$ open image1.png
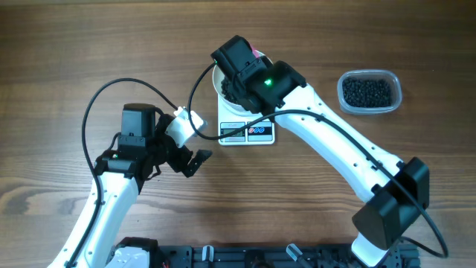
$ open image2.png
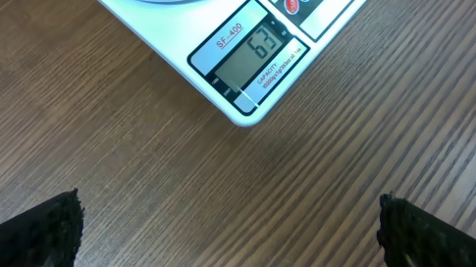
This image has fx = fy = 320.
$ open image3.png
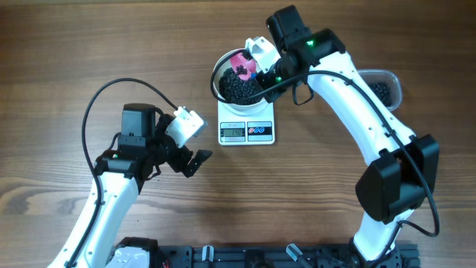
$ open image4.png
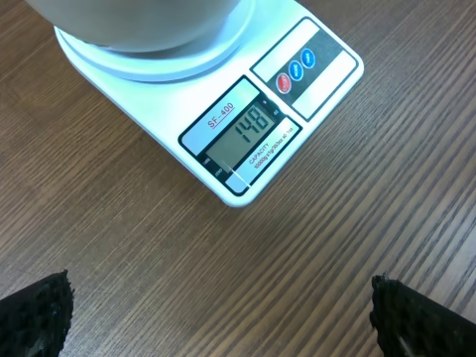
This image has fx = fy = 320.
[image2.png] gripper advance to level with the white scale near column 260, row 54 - 13.5 cm
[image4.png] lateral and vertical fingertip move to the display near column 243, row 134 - 1.0 cm right, 0.5 cm up
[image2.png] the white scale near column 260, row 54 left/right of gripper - right
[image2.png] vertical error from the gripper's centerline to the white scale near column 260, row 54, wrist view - 0.5 cm up
